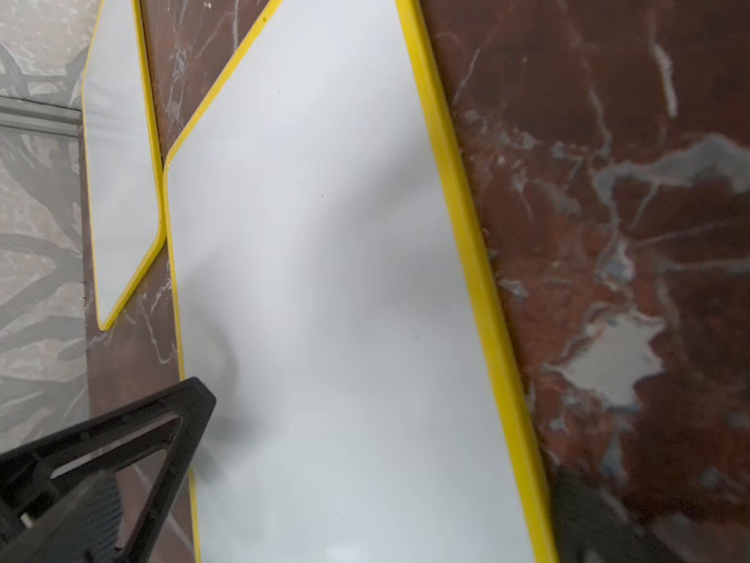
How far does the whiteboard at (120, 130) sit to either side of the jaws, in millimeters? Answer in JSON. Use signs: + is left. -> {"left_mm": 188}
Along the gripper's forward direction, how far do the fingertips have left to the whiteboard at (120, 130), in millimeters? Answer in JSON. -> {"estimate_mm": 323}
